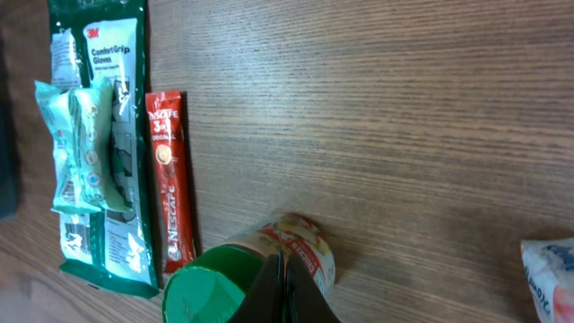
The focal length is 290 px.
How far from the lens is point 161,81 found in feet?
0.785

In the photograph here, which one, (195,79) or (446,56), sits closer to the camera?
(446,56)

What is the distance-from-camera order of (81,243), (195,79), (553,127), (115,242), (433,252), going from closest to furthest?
(553,127) → (433,252) → (195,79) → (115,242) → (81,243)

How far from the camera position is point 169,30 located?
0.229 m

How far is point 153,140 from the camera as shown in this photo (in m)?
0.237

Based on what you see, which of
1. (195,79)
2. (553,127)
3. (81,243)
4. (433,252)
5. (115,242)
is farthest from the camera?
(81,243)

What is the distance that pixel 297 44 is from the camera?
18.1cm

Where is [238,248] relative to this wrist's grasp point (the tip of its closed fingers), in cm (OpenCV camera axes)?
(-2.2, 0.8, 4.6)

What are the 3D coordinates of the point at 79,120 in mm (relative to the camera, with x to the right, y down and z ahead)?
(-169, -33, 237)

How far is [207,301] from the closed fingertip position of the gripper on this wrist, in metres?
0.055

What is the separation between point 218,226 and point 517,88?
0.207 m

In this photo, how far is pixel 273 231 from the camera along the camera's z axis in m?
0.165

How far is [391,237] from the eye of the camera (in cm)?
17.0

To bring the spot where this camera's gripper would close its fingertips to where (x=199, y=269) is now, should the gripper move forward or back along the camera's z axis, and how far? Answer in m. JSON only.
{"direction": "forward", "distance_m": 0.034}

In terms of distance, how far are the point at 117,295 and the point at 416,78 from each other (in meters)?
0.358

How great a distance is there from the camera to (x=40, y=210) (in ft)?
1.224

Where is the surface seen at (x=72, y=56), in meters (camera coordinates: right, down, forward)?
(-0.202, -0.100, 0.274)

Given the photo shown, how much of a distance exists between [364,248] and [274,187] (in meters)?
0.070

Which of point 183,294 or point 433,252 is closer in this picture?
point 183,294

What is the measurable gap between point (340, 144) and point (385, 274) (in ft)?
0.272

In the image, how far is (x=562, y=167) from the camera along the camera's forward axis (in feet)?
0.427

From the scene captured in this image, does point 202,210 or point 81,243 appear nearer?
point 202,210

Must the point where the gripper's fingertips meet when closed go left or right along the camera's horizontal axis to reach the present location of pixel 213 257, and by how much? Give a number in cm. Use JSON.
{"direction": "left", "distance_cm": 3.3}

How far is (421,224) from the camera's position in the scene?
16.1cm

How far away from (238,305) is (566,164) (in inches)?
6.20

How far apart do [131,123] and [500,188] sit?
10.33 inches

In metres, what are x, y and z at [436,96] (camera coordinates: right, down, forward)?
(0.079, -0.033, 0.149)
